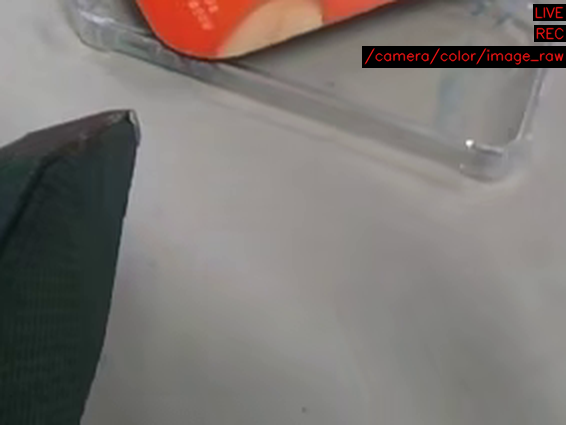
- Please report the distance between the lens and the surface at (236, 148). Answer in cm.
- About 18.1 centimetres.
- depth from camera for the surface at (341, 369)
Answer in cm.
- About 15.2 centimetres.
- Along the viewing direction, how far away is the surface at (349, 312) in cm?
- About 15.9 centimetres.
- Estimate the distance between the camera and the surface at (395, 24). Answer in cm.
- About 20.7 centimetres.
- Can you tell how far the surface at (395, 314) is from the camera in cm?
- About 15.9 centimetres.
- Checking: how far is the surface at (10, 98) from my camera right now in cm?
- About 18.5 centimetres.
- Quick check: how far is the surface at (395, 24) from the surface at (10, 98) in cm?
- About 9.8 centimetres.
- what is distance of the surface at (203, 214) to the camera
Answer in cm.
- About 17.1 centimetres.
